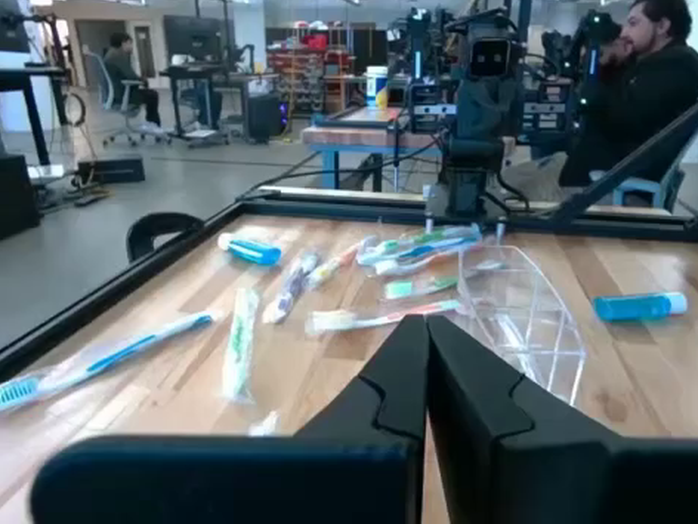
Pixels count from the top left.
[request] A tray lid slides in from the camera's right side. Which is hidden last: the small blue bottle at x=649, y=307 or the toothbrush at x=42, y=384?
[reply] The toothbrush
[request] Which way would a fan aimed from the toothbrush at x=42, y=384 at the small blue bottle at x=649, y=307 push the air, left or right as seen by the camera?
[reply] Right
